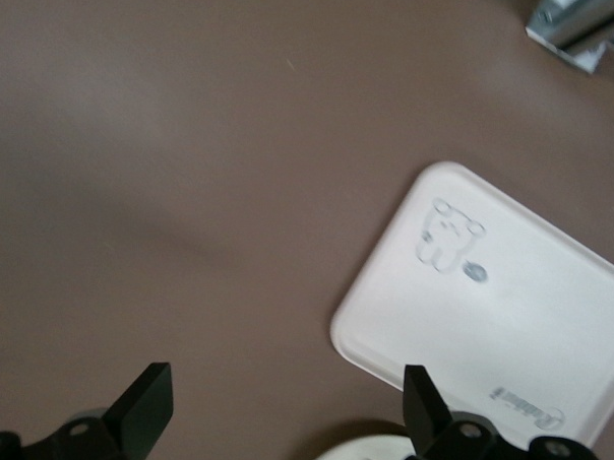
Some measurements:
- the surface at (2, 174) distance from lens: 35.7 centimetres
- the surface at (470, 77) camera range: 38.3 centimetres
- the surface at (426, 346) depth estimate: 38.7 centimetres
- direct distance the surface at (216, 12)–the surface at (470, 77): 24.8 centimetres
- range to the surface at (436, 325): 38.7 centimetres
